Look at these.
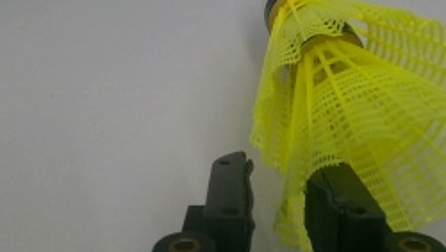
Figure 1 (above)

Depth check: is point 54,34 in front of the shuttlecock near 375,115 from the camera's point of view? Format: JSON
{"result": false}
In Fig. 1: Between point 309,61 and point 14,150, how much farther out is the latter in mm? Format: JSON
{"result_mm": 50}
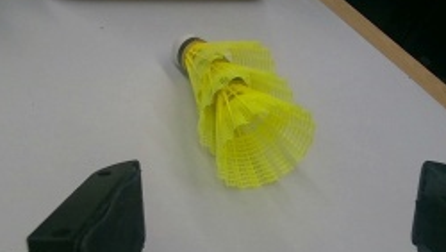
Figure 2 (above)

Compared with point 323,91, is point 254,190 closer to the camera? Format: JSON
{"result": true}
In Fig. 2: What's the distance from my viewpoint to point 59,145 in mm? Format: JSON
{"result_mm": 230}
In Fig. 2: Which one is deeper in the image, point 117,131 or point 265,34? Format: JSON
{"result": "point 265,34"}
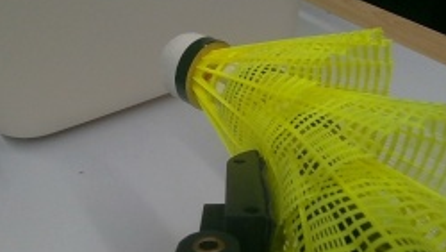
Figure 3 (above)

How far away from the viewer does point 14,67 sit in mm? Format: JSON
{"result_mm": 220}
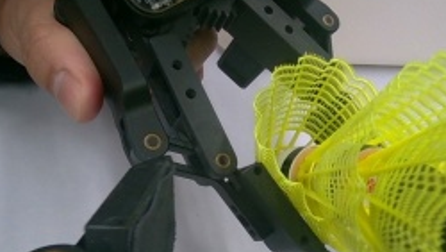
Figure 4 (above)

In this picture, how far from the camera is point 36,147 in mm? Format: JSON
{"result_mm": 222}
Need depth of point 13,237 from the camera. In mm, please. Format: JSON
{"result_mm": 190}
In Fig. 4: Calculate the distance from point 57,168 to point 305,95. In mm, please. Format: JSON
{"result_mm": 146}
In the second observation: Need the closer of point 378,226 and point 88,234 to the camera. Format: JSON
{"result": "point 88,234"}
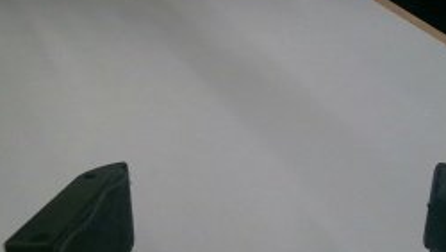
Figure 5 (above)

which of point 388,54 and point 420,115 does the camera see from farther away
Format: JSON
{"result": "point 388,54"}
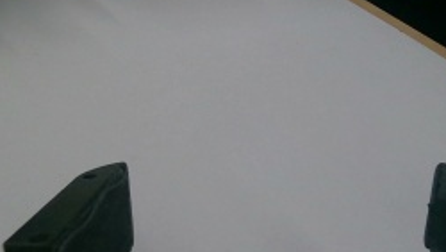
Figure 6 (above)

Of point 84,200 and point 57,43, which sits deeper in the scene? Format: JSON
{"result": "point 57,43"}
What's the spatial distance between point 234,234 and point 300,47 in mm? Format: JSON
{"result_mm": 215}
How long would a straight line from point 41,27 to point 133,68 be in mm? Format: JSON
{"result_mm": 71}
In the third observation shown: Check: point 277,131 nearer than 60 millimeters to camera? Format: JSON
{"result": false}
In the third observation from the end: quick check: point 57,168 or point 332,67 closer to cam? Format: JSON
{"result": "point 332,67"}
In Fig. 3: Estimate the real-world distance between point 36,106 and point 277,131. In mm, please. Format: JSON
{"result_mm": 188}
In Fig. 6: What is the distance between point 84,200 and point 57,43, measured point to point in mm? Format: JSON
{"result_mm": 214}
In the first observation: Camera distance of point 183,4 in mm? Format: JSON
{"result_mm": 181}
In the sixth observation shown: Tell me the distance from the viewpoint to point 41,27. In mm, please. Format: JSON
{"result_mm": 274}
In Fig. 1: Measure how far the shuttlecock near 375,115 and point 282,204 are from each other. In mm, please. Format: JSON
{"result_mm": 51}
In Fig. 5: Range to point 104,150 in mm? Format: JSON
{"result_mm": 182}
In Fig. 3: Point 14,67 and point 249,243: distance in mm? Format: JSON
{"result_mm": 195}
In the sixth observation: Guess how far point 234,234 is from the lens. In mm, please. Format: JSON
{"result_mm": 173}
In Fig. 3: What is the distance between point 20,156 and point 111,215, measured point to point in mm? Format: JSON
{"result_mm": 80}
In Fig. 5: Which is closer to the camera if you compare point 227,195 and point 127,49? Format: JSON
{"result": "point 227,195"}
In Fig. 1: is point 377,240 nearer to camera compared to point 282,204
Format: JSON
{"result": true}
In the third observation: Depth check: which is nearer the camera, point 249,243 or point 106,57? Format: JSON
{"result": "point 249,243"}
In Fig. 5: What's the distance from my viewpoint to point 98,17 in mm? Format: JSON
{"result_mm": 281}
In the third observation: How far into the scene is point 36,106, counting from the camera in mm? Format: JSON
{"result_mm": 238}
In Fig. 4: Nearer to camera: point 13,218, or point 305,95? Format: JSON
{"result": "point 305,95"}
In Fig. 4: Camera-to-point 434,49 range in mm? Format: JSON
{"result_mm": 325}
